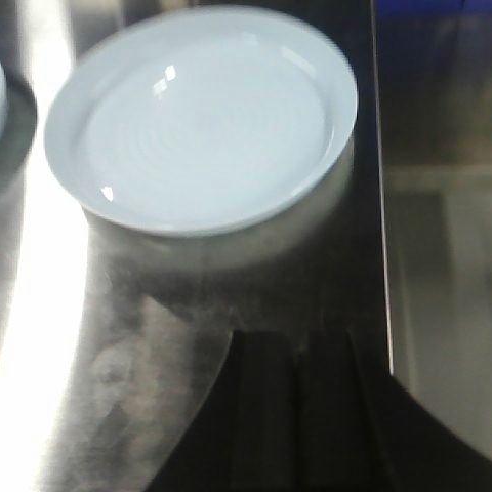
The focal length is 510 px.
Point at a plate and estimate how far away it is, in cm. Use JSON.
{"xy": [205, 117], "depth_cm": 32.8}
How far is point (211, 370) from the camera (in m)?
0.240
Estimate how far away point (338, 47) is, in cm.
35.6
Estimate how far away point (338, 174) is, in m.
0.296
